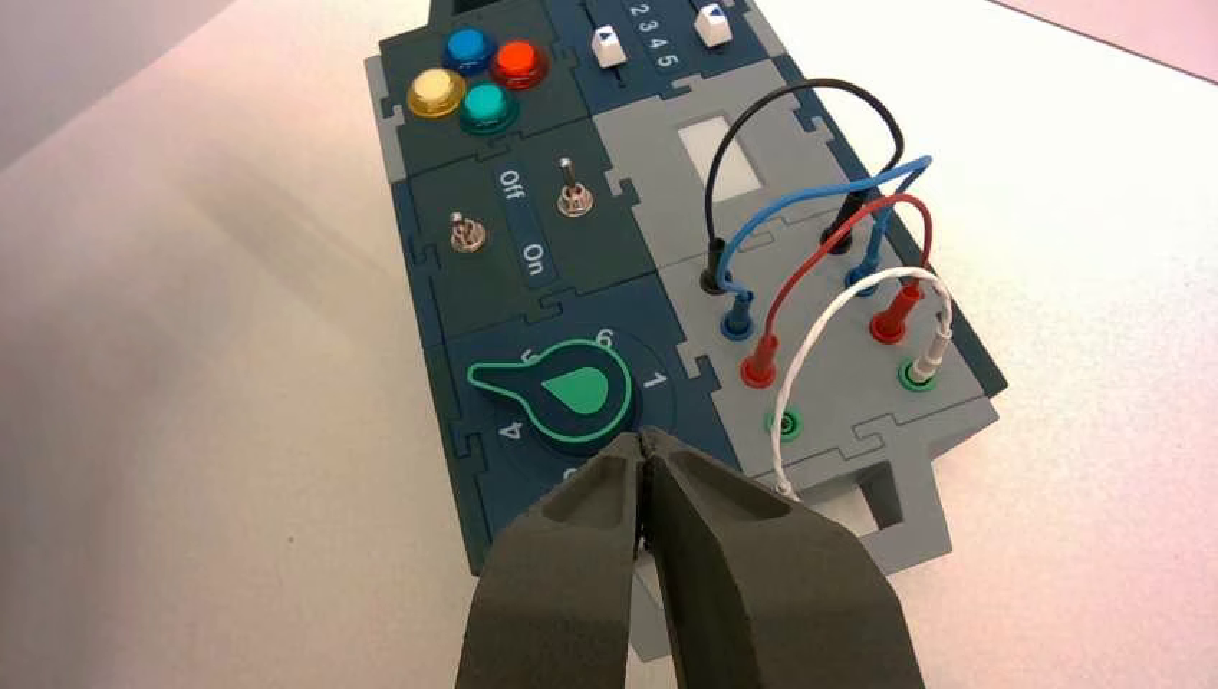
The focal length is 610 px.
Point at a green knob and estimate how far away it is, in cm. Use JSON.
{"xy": [575, 391], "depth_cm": 22.7}
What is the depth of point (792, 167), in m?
0.284
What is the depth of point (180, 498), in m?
0.346
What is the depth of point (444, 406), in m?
0.252
